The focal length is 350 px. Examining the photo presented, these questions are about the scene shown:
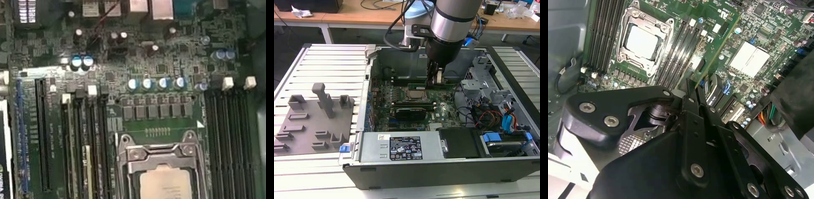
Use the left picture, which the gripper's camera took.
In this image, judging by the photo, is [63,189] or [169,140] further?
[169,140]

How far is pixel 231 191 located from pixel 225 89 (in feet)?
0.28

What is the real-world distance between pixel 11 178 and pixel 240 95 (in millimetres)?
209

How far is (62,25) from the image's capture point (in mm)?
292

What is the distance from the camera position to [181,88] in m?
0.31

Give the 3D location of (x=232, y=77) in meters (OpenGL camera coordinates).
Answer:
(0.083, 0.017, -0.319)

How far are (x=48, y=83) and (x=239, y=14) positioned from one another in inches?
7.18

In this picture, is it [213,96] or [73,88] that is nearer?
[73,88]

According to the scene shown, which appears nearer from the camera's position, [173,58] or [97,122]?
[97,122]

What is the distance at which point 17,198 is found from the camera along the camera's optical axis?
0.20m

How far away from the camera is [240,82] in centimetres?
31.2

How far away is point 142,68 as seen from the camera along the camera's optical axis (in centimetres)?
30.6

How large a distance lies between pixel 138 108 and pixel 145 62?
1.63 inches

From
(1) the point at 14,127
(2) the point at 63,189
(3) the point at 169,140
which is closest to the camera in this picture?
(1) the point at 14,127

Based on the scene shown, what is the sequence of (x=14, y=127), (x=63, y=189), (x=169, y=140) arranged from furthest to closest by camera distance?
(x=169, y=140) → (x=63, y=189) → (x=14, y=127)

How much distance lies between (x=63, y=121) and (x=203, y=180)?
12.6 cm

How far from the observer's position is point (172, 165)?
0.960 feet

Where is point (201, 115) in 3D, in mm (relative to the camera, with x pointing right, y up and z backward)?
(58, -15, -314)

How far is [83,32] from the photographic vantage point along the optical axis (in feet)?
0.96

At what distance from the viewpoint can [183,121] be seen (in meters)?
0.31

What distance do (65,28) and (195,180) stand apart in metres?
0.17

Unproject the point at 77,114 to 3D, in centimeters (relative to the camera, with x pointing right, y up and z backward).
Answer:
(-4.5, -1.2, -28.0)

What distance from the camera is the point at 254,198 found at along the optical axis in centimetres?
31.2
